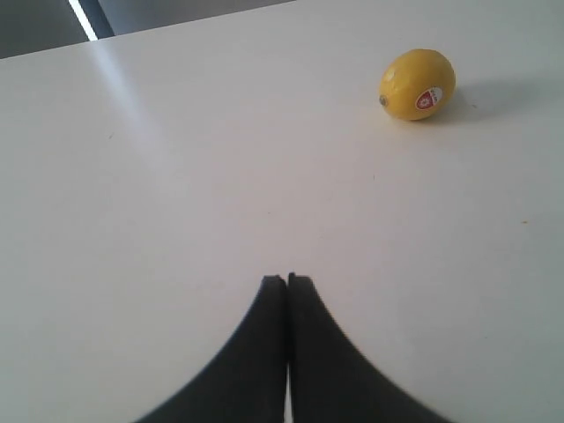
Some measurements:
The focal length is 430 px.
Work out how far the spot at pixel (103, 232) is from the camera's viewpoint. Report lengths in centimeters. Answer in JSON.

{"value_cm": 34.7}

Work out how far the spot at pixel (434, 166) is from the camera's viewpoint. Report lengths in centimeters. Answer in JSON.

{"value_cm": 33.4}

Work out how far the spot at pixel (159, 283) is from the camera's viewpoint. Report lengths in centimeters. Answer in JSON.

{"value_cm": 29.6}

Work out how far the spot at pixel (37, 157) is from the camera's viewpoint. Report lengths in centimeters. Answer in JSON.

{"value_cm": 45.8}

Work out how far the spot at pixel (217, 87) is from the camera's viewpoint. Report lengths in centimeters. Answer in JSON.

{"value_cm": 51.1}

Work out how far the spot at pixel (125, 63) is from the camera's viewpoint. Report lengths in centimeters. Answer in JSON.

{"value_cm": 63.0}

